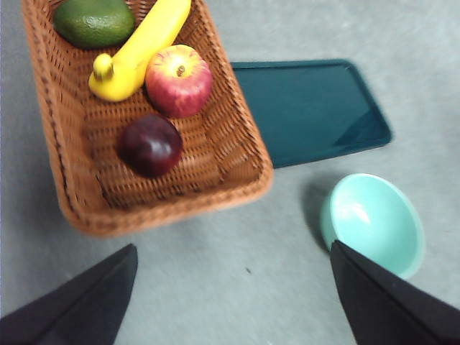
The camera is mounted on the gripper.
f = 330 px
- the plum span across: 0.055 m
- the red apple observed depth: 0.327 m
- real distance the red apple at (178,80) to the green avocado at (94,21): 0.113 m
